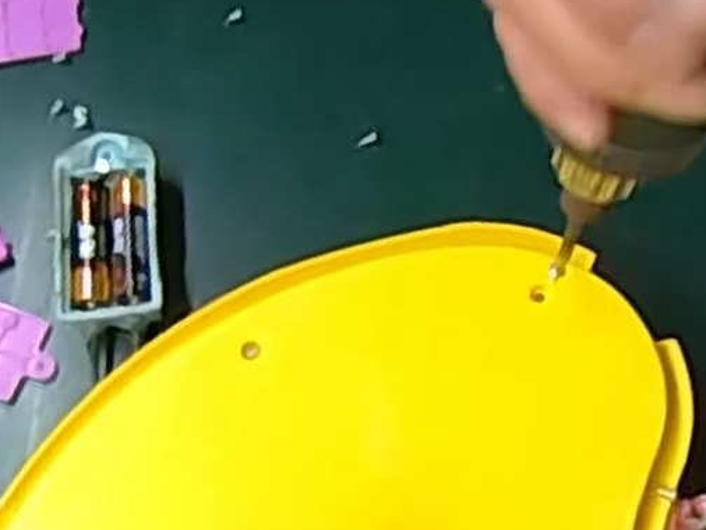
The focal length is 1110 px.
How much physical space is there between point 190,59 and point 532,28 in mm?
259

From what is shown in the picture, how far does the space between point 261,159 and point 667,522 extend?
0.690ft

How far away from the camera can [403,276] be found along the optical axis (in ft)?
1.146

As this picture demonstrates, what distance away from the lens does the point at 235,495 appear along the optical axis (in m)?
0.323

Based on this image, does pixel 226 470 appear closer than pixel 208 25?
Yes

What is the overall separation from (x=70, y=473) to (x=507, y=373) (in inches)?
5.35

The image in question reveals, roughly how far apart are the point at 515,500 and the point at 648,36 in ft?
0.527

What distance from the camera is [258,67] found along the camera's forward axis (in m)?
0.457

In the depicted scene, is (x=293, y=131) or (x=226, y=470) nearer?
(x=226, y=470)

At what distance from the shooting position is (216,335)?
34.7cm

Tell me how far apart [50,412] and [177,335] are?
7.8 centimetres

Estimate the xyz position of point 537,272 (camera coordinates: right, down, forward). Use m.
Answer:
(0.058, 0.002, 0.346)

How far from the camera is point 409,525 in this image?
0.319 metres

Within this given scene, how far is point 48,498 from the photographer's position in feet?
1.083

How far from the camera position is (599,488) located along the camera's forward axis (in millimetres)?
320

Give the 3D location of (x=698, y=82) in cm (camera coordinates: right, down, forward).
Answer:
(6.6, -3.5, 21.3)

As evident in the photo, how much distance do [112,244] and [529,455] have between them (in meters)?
0.175

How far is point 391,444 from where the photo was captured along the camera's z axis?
12.97 inches

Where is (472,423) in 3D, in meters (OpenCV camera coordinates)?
(0.036, 0.048, 0.332)

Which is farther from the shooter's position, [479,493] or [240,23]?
[240,23]

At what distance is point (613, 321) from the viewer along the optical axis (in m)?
0.338
